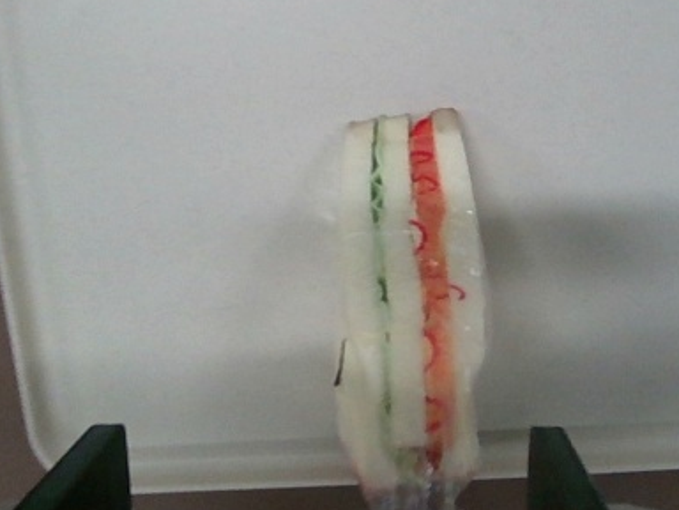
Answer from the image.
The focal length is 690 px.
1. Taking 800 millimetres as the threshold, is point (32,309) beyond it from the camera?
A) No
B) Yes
A
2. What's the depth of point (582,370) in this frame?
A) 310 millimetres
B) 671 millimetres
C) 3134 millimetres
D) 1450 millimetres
A
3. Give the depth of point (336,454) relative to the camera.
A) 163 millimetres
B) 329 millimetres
B
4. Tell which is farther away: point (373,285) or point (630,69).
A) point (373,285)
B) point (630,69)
B
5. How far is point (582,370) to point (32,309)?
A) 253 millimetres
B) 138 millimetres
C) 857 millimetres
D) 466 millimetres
A
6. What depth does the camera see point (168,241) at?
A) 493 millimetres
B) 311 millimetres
B
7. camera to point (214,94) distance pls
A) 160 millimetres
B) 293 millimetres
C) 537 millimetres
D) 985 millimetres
B
